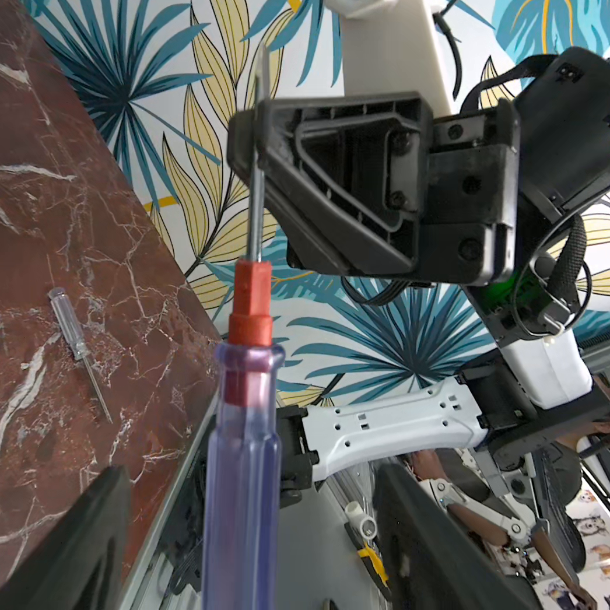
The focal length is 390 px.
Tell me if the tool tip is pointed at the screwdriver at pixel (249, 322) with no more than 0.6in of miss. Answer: Nope.
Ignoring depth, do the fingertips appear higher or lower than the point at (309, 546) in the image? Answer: Higher.
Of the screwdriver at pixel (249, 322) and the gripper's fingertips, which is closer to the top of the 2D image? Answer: The screwdriver at pixel (249, 322).
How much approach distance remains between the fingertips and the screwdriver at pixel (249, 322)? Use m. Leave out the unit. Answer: 0.018
